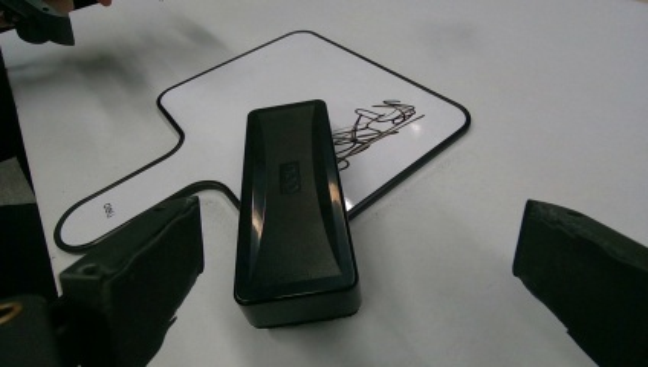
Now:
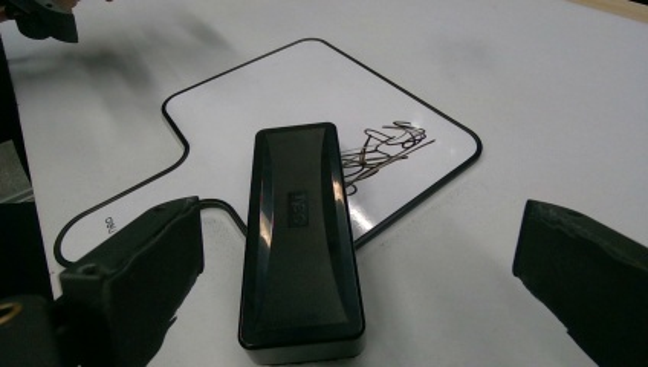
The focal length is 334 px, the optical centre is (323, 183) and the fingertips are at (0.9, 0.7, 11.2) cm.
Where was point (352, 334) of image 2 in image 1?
[345, 285]
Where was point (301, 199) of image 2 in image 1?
[292, 169]
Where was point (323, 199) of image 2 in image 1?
[314, 168]
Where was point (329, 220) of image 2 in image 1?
[320, 186]
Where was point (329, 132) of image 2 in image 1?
[319, 108]
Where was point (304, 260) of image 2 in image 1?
[297, 223]
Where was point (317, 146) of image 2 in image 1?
[307, 121]
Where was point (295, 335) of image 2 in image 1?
[290, 289]
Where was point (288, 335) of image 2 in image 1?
[282, 290]
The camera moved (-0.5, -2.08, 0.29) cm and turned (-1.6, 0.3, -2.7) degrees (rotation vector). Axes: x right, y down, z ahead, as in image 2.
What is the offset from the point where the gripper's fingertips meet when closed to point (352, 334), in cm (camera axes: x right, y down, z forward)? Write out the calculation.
Same point in image 1: (345, 285)
Lens distortion: small
With the camera's turn undone = (345, 285) rotated by (1.6, -0.3, 2.7) degrees = (339, 276)
Parallax in y = 276 - 334 = -58 px
Pixels from centre = 276 - 183 = 93 px
Depth = (focal length * move down - pixels from centre * move ahead) / parallax = (334 * (-2.08) - 93 * 0.29) / (-58) = (-694.72 - 26.97) / (-58) = -721.69 / (-58) = 12.4 cm
Right of the camera = (x - centre x) * depth / focal length = (352 - 323) * 12.4 / 334 = 1.1 cm
Down from the camera = (y - centre y) * depth / focal length = (334 - 183) * 12.4 / 334 = 5.6 cm
From the fingertips = (right, down, depth) - fingertips = (1.1, 5.6, 12.4) - (0.9, 0.7, 11.2) = (0.2, 4.9, 1.2) cm
Between the fingers? no
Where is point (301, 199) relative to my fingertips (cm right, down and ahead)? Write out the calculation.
Same point in image 1: (292, 169)
Lens distortion: small
With the camera's turn undone = (292, 169) rotated by (1.6, -0.3, 2.7) degrees = (291, 158)
Parallax in y = 158 - 199 = -41 px
Pixels from centre = 158 - 183 = -25 px
Depth = (focal length * move down - pixels from centre * move ahead) / parallax = (334 * (-2.08) - (-25) * 0.29) / (-41) = (-694.72 - (-7.25)) / (-41) = -687.47 / (-41) = 16.8 cm
Right of the camera = (x - centre x) * depth / focal length = (301 - 323) * 16.8 / 334 = -1.1 cm
Down from the camera = (y - centre y) * depth / focal length = (199 - 183) * 16.8 / 334 = 0.8 cm
From the fingertips = (right, down, depth) - fingertips = (-1.1, 0.8, 16.8) - (0.9, 0.7, 11.2) = (-2.0, 0.1, 5.6) cm
Between the fingers? no
